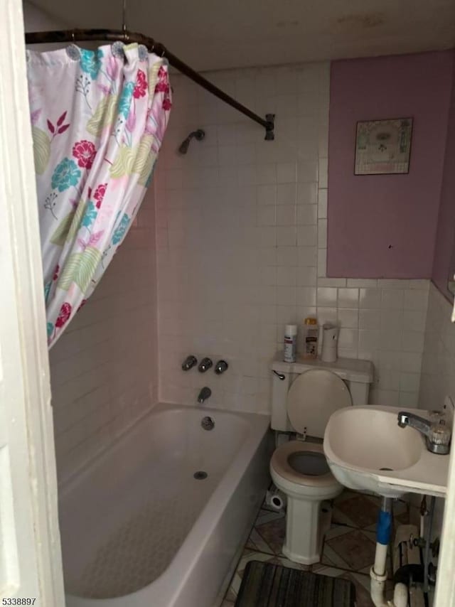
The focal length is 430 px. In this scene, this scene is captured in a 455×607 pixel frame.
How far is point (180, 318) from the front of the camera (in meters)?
2.61

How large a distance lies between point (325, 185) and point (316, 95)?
0.45 meters

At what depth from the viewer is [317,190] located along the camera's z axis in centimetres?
226

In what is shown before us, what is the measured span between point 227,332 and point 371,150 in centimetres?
124

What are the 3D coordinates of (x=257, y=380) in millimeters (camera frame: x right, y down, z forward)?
(172, 450, 2518)

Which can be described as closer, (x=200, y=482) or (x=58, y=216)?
(x=58, y=216)

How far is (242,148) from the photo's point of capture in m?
2.34

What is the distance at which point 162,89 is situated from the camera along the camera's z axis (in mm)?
1024

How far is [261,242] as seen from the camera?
7.84 feet

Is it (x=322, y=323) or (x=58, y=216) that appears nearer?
(x=58, y=216)

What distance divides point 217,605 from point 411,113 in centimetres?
233

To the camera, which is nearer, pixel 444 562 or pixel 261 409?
pixel 444 562

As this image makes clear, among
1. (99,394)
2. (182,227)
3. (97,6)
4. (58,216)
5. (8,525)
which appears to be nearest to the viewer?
(8,525)

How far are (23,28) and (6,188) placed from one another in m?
0.26

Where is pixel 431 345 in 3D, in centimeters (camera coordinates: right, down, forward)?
(93, 19, 197)

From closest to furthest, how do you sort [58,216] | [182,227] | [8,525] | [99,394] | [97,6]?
1. [8,525]
2. [58,216]
3. [97,6]
4. [99,394]
5. [182,227]

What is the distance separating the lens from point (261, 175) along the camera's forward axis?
2.33 meters

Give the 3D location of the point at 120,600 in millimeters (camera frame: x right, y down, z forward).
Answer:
(-323, 898, 1302)

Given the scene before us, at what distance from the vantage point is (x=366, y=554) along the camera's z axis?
1976 mm

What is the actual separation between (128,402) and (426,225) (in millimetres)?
1810

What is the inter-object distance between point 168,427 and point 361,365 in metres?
1.18

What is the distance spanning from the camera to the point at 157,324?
265cm

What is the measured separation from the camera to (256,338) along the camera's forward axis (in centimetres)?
248
